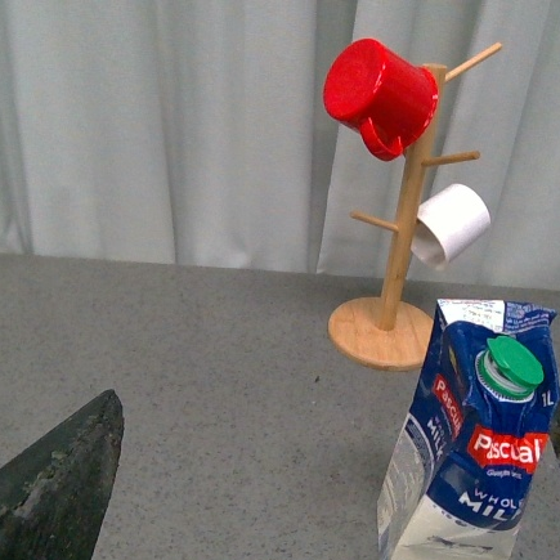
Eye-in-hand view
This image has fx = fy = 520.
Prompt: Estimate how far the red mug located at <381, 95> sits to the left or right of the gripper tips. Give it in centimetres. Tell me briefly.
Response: Approximately 6.5 cm right.

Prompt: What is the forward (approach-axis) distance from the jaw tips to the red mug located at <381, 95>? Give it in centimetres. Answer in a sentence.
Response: That'd be 34.9 cm.

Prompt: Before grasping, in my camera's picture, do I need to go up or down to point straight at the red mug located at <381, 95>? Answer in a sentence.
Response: The gripper should go up.

